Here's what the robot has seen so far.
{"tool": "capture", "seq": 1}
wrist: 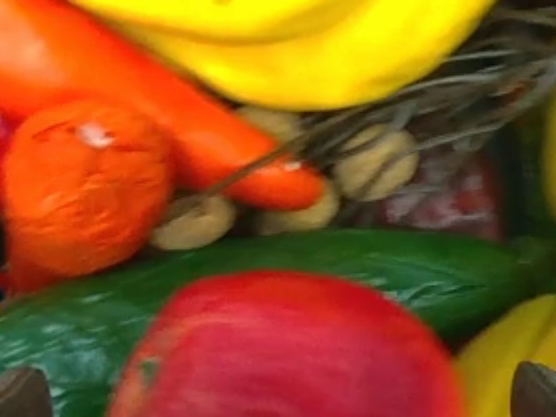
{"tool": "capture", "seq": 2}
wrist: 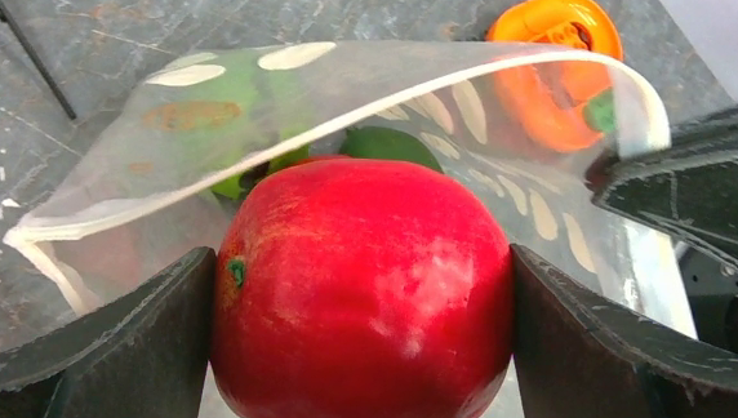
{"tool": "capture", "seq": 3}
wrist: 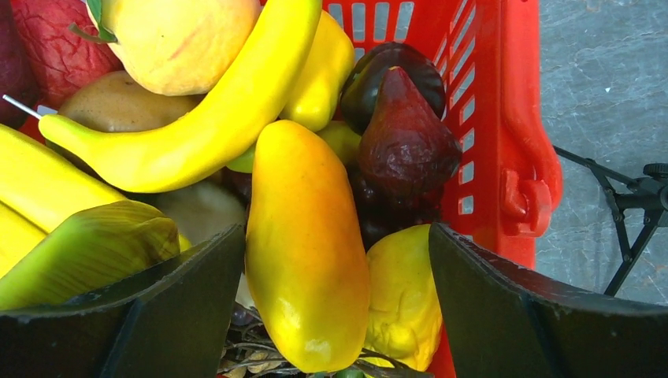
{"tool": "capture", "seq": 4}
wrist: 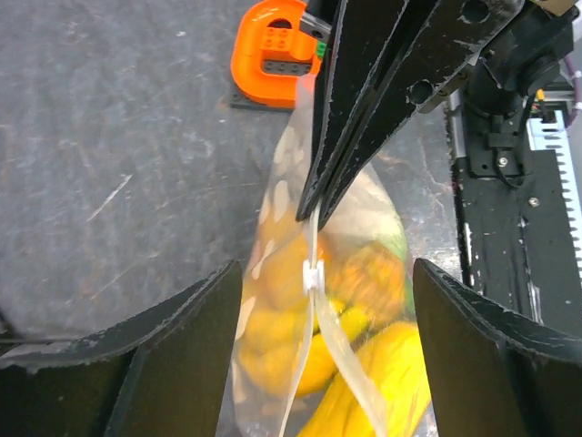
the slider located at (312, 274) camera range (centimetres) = 17.2
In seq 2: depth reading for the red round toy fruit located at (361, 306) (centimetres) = 11.0
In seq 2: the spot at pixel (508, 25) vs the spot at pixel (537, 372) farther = spot at pixel (508, 25)
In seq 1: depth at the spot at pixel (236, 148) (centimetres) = 22.1
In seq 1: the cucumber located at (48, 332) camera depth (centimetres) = 21.6
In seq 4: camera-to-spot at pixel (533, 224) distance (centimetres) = 39.5
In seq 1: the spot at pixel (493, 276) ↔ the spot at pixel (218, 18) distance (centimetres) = 10.7
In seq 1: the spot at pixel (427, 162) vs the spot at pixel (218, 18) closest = spot at pixel (218, 18)
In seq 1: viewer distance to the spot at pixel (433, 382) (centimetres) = 17.1
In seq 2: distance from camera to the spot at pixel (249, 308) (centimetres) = 11.5
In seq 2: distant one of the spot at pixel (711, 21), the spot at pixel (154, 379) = spot at pixel (711, 21)
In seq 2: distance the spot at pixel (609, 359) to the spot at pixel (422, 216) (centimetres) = 5.0
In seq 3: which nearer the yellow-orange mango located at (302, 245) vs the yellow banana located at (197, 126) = yellow-orange mango
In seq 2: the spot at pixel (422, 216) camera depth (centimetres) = 12.3
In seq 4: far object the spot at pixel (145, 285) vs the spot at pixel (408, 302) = spot at pixel (145, 285)
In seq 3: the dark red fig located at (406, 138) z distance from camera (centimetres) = 15.0
